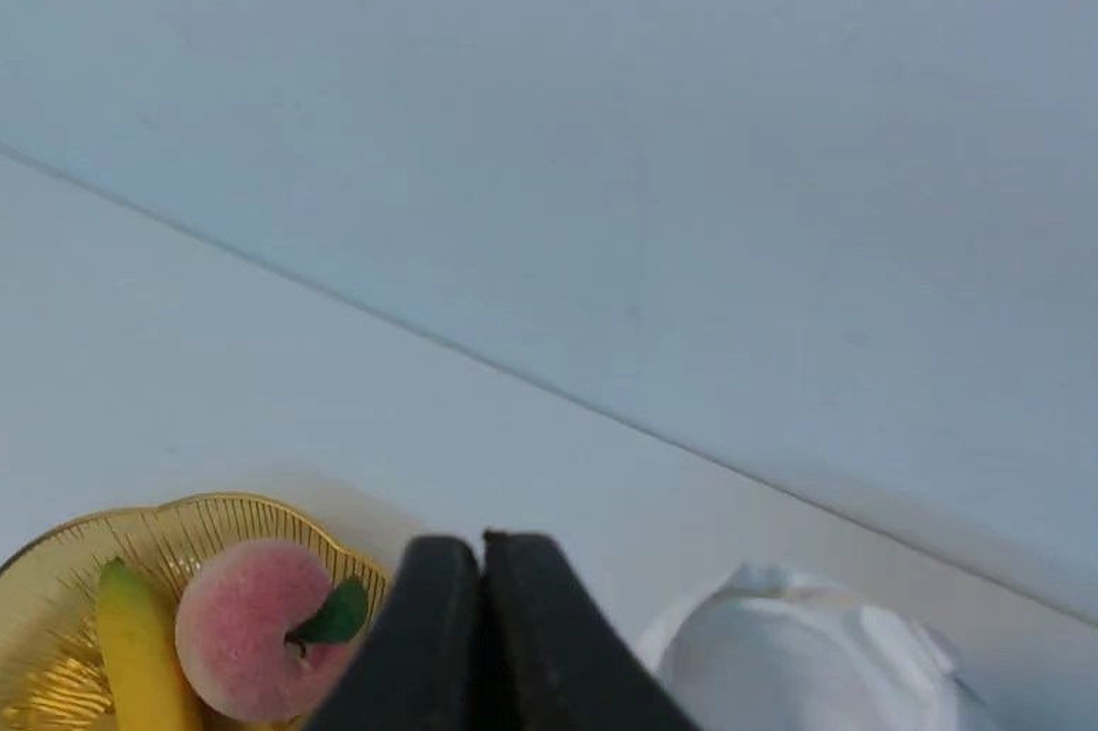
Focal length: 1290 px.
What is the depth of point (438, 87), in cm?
47.9
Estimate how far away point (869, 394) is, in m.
0.509
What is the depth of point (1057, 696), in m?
0.092
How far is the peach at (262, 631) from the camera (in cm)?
51.3
